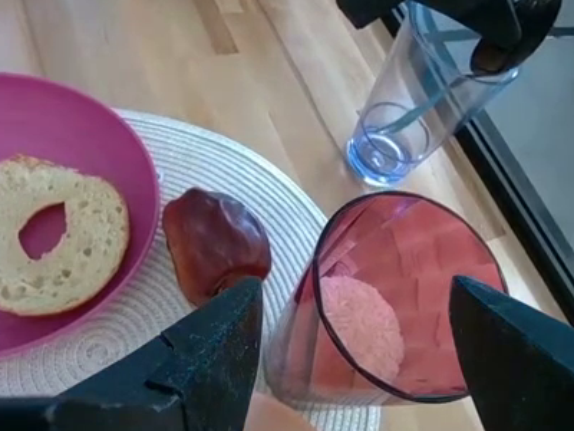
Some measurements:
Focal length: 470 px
| side offset from the fingertips to the spoon near (524, 20) | 0.10 m right |
| jaw tips to the spoon near (524, 20) forward along the gripper's axis | 0.18 m |
| Own-frame vertical TCP shift toward the spoon near (524, 20) | Up |
